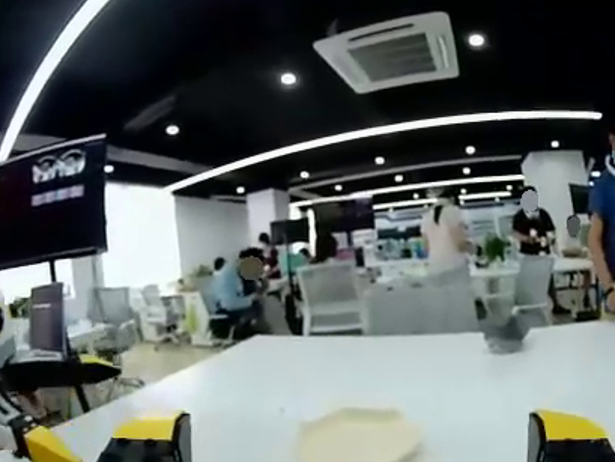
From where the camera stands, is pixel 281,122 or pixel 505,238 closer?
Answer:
Pixel 505,238
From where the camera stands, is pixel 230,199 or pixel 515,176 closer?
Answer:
Pixel 515,176
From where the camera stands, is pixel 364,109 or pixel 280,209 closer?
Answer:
Pixel 364,109
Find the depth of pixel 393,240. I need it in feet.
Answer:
16 ft
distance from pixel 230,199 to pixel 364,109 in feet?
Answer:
13 ft
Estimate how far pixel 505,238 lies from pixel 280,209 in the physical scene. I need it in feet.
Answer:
13 ft
